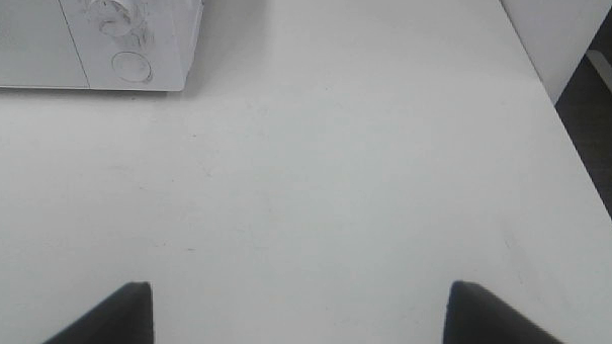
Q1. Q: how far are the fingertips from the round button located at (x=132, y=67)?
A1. Approximately 42.7 cm.

